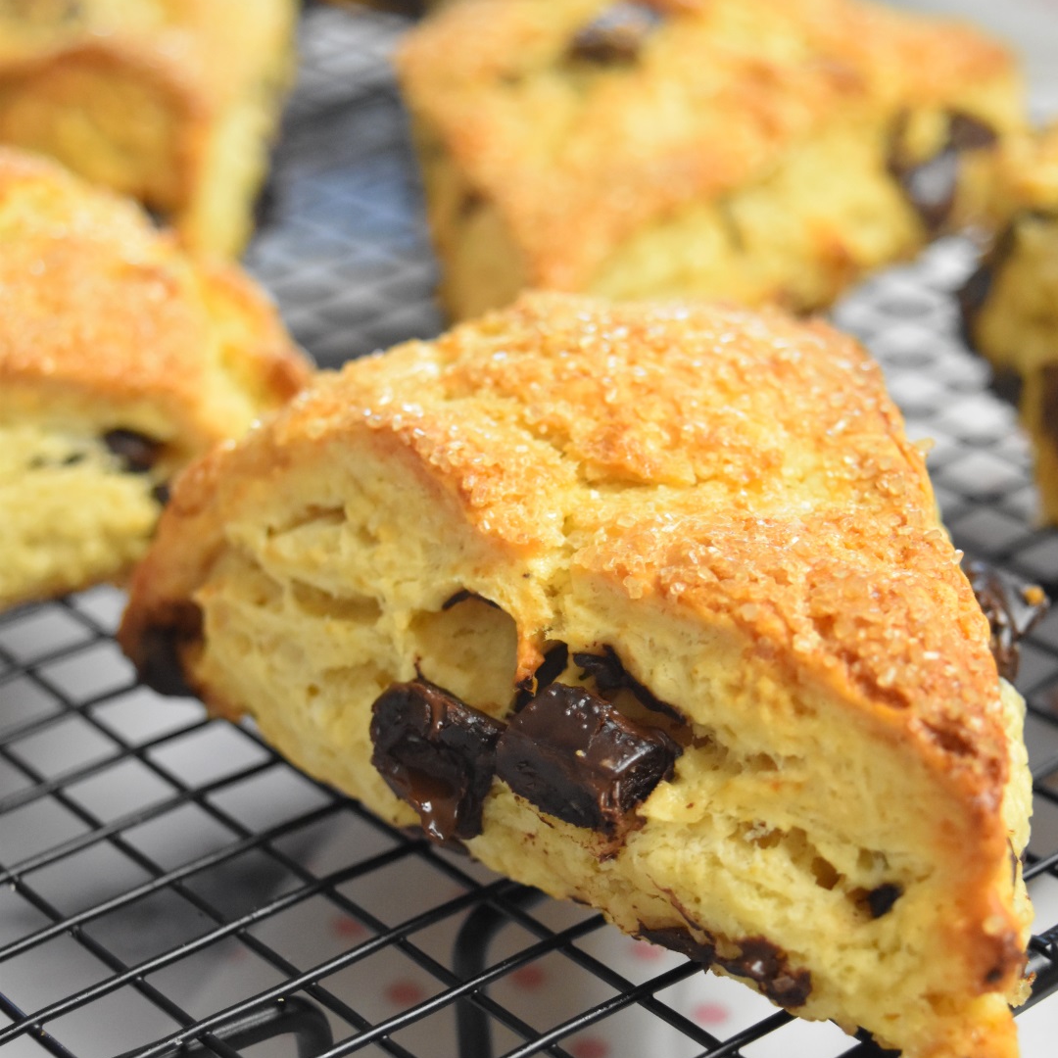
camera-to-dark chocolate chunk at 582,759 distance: 28.0 centimeters.
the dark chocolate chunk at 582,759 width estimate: 1.7 centimeters.
